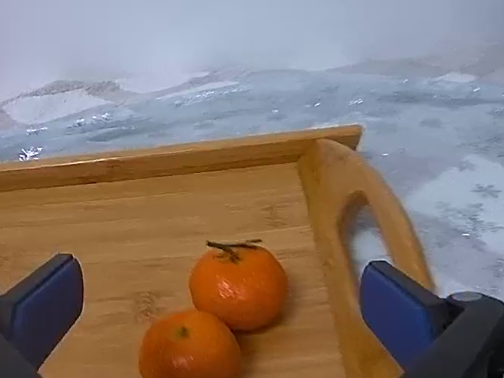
the tangerine at (240, 283) measured width (cm): 4
